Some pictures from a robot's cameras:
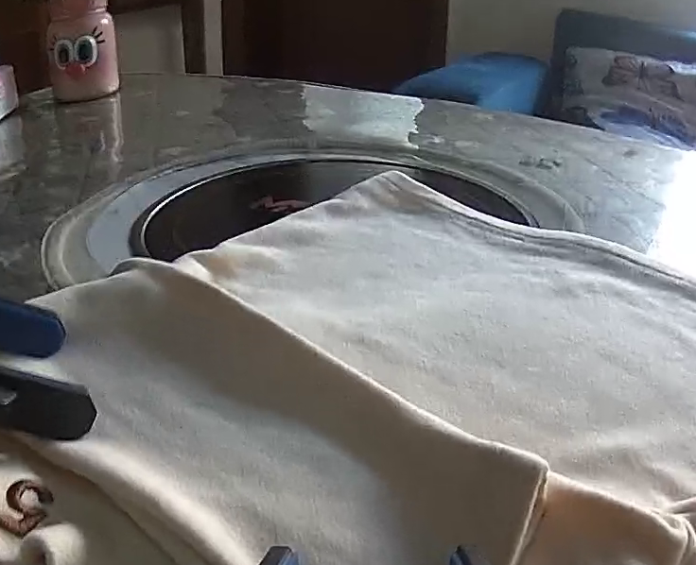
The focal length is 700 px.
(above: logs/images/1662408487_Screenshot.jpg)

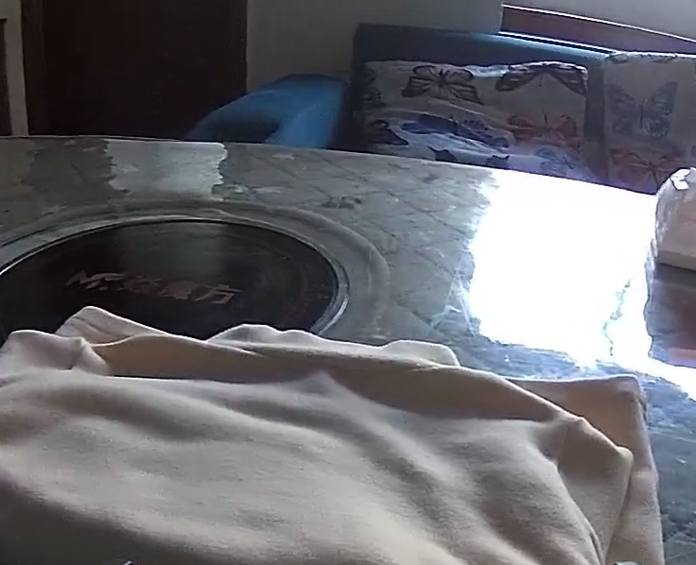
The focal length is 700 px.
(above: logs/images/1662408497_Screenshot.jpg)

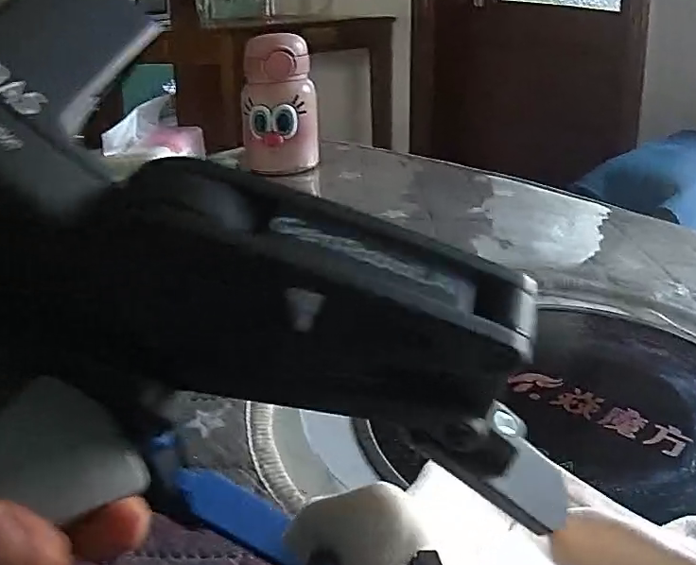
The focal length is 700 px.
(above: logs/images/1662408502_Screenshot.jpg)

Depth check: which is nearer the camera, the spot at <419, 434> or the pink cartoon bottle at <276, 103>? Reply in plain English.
The spot at <419, 434> is nearer.
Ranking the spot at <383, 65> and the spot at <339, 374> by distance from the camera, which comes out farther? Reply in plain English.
The spot at <383, 65> is further.
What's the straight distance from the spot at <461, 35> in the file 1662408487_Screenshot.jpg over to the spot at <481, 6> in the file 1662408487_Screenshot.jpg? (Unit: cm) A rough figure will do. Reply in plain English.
Around 11 centimeters, point to point.
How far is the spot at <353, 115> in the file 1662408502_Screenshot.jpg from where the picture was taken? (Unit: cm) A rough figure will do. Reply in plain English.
255 centimeters, roughly.
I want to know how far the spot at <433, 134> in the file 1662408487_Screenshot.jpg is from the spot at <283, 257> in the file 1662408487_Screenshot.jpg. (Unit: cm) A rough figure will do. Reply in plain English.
They're about 27 centimeters apart.
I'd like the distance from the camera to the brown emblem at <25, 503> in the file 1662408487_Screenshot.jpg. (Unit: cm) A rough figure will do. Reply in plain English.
18 centimeters or so.
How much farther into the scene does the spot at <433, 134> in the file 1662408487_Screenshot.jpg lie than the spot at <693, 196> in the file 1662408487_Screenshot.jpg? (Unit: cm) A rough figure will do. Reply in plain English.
Looks like 11 centimeters.
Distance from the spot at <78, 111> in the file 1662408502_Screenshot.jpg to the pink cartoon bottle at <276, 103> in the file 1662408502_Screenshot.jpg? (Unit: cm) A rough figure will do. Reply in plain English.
My estimate is 60 centimeters.
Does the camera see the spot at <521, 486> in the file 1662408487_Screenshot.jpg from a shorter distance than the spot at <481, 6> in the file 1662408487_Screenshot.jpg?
yes
